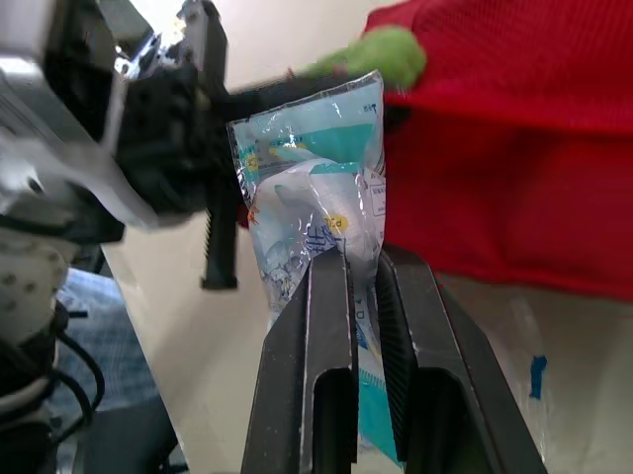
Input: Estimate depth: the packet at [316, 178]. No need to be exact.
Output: 10 centimetres.
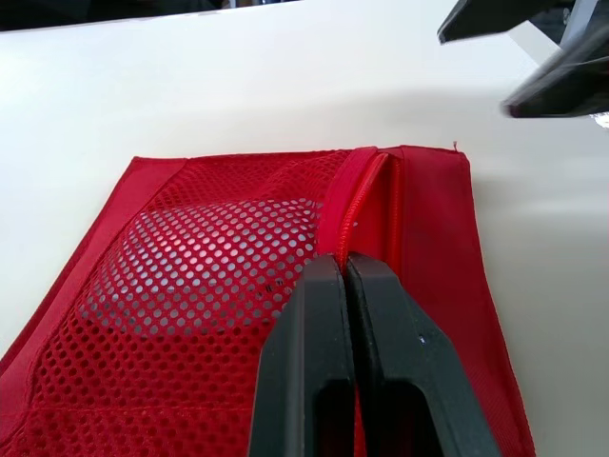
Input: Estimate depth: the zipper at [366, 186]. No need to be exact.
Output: 12 centimetres.
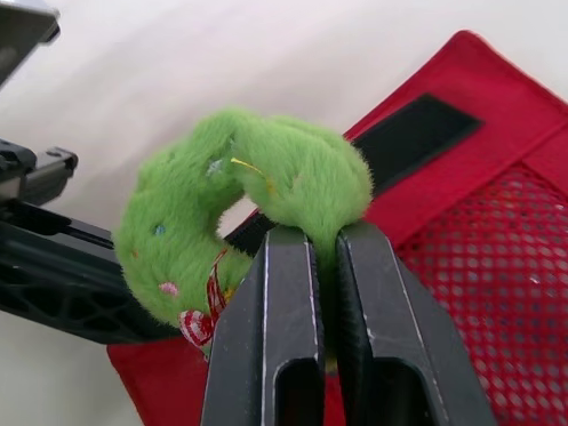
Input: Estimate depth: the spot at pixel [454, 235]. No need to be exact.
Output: 16 centimetres.
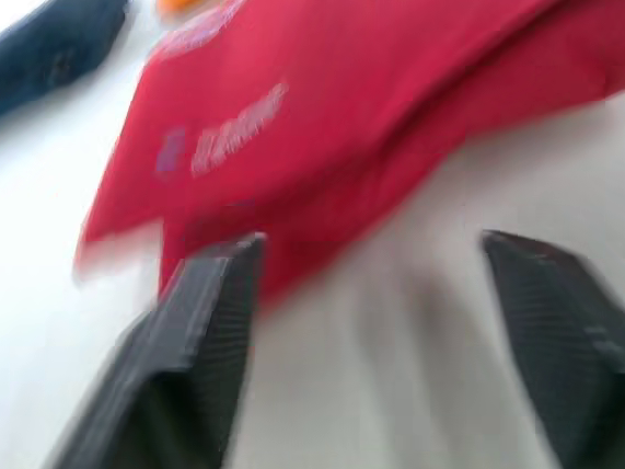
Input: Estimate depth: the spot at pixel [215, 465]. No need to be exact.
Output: 7 centimetres.
